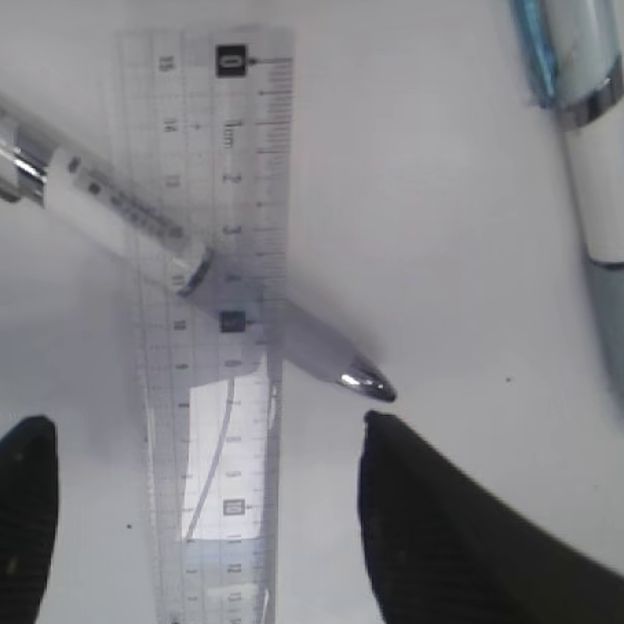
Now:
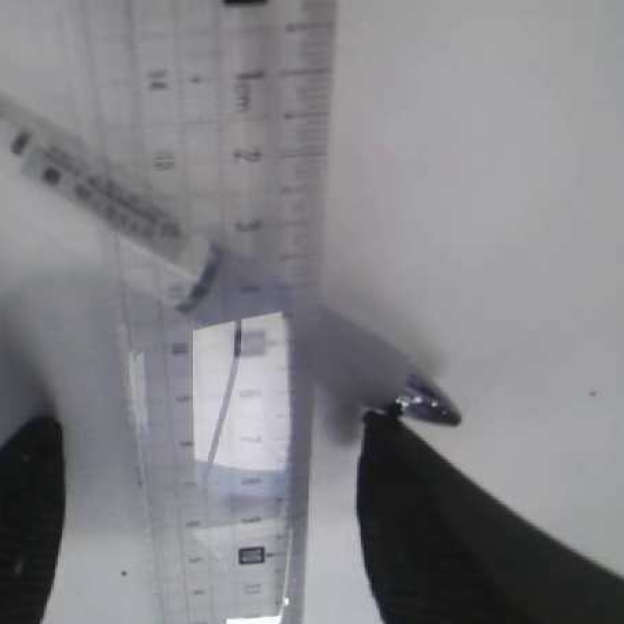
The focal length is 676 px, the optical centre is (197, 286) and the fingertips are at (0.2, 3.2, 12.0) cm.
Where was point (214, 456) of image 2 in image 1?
[205, 418]
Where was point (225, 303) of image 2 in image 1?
[214, 290]
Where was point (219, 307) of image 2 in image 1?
[210, 293]
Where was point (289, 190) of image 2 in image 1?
[262, 205]
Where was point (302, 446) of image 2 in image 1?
[274, 409]
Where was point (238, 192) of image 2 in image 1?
[225, 205]
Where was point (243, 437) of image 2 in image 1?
[227, 399]
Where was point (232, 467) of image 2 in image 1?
[218, 424]
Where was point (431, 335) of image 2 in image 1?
[372, 326]
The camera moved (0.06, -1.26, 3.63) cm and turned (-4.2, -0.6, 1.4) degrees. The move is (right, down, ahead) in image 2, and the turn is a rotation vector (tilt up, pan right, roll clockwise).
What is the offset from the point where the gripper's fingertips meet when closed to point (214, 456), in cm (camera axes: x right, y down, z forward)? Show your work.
Same point in image 1: (205, 418)
Lens distortion: small
With the camera's turn undone = (205, 418) rotated by (4.2, 0.6, -1.4) degrees = (215, 367)
Disparity in y = 367 − 456 = -89 px
Pixels from centre = 367 − 286 = 81 px
Depth = (focal length × move down − pixels from centre × move ahead) / disparity = (676 × (-1.26) − 81 × 3.63) / (-89) = (-851.76 − 294.03) / (-89) = -1145.79 / (-89) = 12.9 cm
Right of the camera = (x − centre x) × depth / focal length = (214 − 197) × 12.9 / 676 = 0.3 cm
Down from the camera = (y − centre y) × depth / focal length = (456 − 286) × 12.9 / 676 = 3.2 cm
From the fingertips = (right, down, depth) − fingertips = (0.3, 3.2, 12.9) − (0.2, 3.2, 12.0) = (0.1, 0.0, 0.9) cm
Is that point where the fingertips would close? maybe
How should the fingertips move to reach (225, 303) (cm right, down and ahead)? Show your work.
Same point in image 1: (214, 290)
Lens distortion: small
With the camera's turn undone = (214, 290) rotated by (4.2, 0.6, -1.4) degrees = (221, 240)
Disparity in y = 240 − 303 = -63 px
Pixels from centre = 240 − 286 = -46 px
Depth = (focal length × move down − pixels from centre × move ahead) / disparity = (676 × (-1.26) − (-46) × 3.63) / (-63) = (-851.76 − (-166.98)) / (-63) = -684.78 / (-63) = 10.9 cm
Right of the camera = (x − centre x) × depth / focal length = (225 − 197) × 10.9 / 676 = 0.5 cm
Down from the camera = (y − centre y) × depth / focal length = (303 − 286) × 10.9 / 676 = 0.3 cm
From the fingertips = (right, down, depth) − fingertips = (0.5, 0.3, 10.9) − (0.2, 3.2, 12.0) = (0.3, -2.9, -1.1) cm
Is that point where the fingertips would close? no
